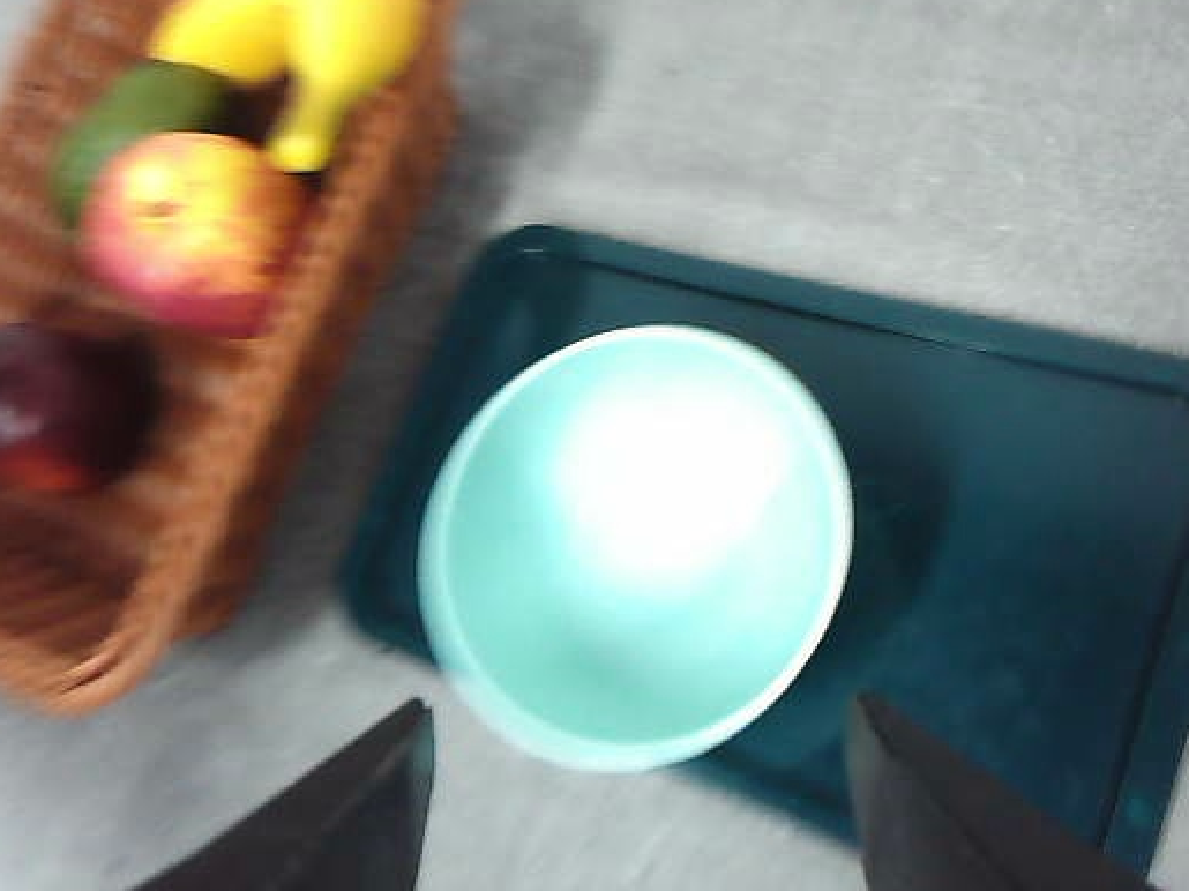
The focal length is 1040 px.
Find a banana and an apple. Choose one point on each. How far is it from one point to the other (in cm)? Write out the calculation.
Banana: pixel (305, 26), depth ≈ 31.9 cm
Apple: pixel (190, 234), depth ≈ 34.7 cm
Offset in the image plane ≈ 7.4 cm
Depth offset = 34.7 − 31.9 = 2.8 cm
Distance = √(offset in the image plane² + depth offset²) = √(7.4² + 2.8²) = 7.9 cm
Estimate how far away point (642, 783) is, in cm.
32.4
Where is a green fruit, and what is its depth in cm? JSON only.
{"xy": [139, 114], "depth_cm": 37.8}
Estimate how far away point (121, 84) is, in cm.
39.2
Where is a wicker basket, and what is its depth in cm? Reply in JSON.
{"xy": [227, 511], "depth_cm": 32.9}
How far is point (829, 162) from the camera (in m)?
0.361
